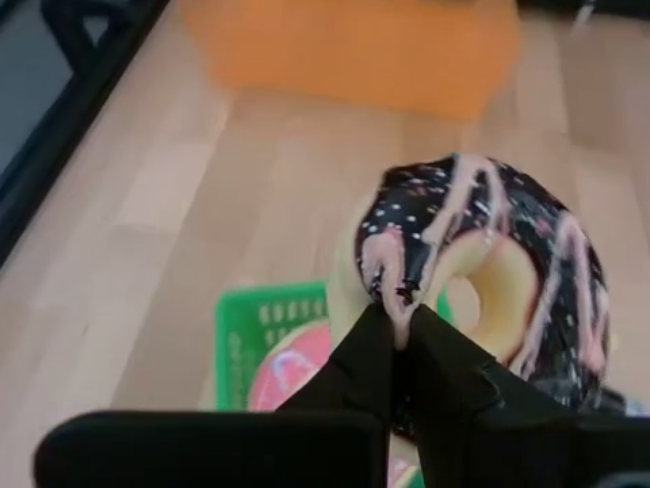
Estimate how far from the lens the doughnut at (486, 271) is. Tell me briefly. 11.4 centimetres.
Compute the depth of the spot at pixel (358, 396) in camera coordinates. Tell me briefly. Roughly 6.2 centimetres.
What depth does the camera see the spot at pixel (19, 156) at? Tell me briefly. Roughly 32.8 centimetres.
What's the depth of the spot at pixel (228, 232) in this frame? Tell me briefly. Roughly 31.0 centimetres.
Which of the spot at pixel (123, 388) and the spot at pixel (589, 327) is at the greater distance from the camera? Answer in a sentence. The more distant is the spot at pixel (123, 388).
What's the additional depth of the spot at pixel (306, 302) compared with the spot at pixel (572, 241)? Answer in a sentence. The spot at pixel (306, 302) is farther by 10.8 centimetres.
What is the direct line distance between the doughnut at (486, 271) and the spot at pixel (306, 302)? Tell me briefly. Around 12.5 centimetres, point to point.
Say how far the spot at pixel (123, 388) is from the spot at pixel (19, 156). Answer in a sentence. It comes to 19.3 centimetres.
